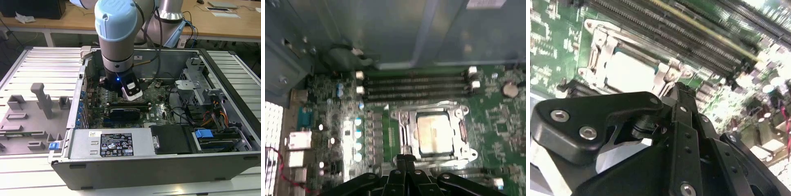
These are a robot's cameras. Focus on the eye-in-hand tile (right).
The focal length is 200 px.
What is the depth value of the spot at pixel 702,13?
~0.144 m.
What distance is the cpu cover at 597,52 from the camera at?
~0.181 m.
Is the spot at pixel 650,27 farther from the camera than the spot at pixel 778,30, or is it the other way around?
The spot at pixel 650,27.
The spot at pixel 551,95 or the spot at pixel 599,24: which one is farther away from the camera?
The spot at pixel 551,95.
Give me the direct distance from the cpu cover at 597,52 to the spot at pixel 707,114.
~0.127 m.
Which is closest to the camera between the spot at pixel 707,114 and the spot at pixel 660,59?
The spot at pixel 660,59.
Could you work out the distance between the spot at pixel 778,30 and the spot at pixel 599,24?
~0.137 m.
